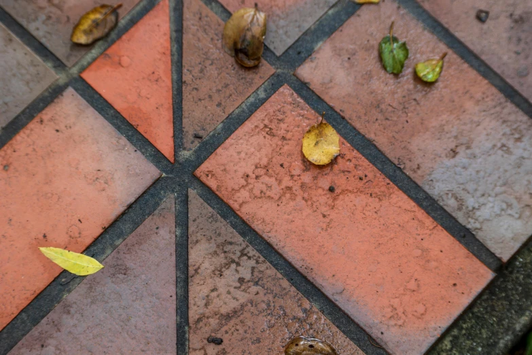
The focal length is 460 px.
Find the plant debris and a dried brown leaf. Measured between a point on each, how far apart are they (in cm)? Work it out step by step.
Plant debris: at (72, 261), depth: about 35.2 cm
Dried brown leaf: at (245, 36), depth: about 35.7 cm
Gap across the image: about 21.9 cm
Depth gap = 35.7 - 35.2 = 0.5 cm
Distance = sqrt(gap across the image^2 + depth gap^2) = sqrt(21.9^2 + 0.5^2) = 21.9 cm
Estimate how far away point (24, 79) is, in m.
0.359
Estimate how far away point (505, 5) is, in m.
0.372
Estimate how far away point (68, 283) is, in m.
0.354
